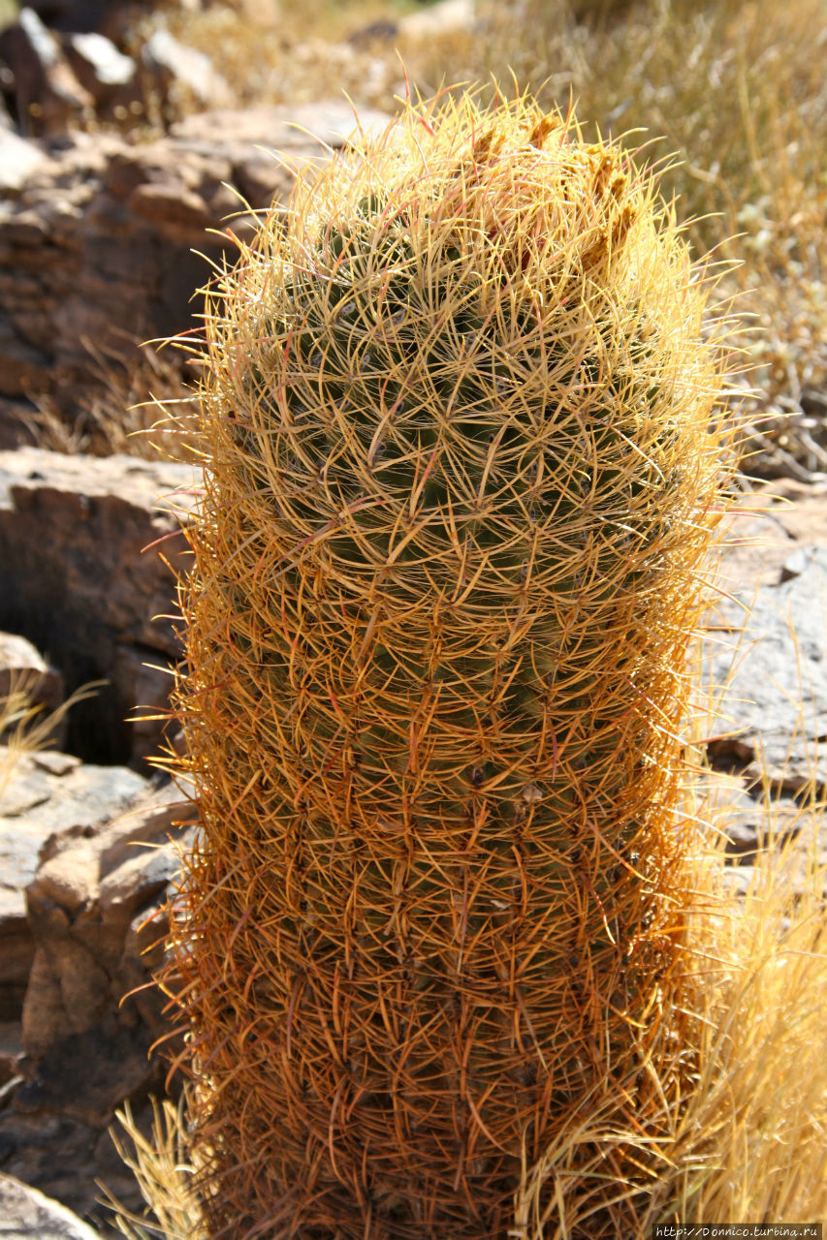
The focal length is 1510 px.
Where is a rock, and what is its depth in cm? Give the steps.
Position in the image: (100, 934)
Edges: (52, 1107), (142, 797)
Apparent size = sqrt((142 - 52)^2 + (1107 - 797)^2) = 323 px
Actual size ≈ 24.0 cm
Depth = focal length * actual size / apparent size = 1510 * 24.0 / 323 = 112.2 cm
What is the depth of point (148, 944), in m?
1.10
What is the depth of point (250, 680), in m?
0.88
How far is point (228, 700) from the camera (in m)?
0.89
